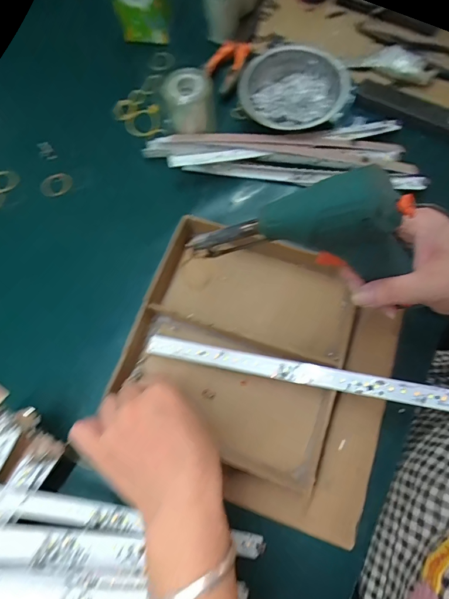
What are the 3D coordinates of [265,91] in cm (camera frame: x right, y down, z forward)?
(5.3, -26.7, 44.3)

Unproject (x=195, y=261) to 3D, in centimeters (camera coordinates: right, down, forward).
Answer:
(-3.2, -4.2, 38.1)

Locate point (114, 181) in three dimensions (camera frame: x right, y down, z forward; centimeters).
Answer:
(-14.3, -15.4, 44.8)

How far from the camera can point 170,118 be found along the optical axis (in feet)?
1.39

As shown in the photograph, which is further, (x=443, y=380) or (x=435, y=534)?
(x=443, y=380)

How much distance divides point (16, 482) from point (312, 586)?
0.881ft

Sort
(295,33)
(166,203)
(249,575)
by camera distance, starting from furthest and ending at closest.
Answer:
(295,33), (166,203), (249,575)

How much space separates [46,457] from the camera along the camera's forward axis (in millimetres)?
303

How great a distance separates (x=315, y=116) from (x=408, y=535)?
43.1 cm

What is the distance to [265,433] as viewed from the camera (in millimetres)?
334

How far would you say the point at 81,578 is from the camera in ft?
0.94

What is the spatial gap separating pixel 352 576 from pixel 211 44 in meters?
0.64

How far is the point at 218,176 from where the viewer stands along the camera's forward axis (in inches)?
16.94

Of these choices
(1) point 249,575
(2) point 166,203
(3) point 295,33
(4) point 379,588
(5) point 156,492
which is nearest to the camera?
(5) point 156,492

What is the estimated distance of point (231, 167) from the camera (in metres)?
0.43

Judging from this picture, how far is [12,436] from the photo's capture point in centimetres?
29.3

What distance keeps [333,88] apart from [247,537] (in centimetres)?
49.3

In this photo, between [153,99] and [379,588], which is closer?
[379,588]

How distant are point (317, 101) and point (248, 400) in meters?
0.38

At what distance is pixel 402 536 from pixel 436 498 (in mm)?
44

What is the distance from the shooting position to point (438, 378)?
448 millimetres

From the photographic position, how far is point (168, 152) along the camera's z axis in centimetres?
42.7
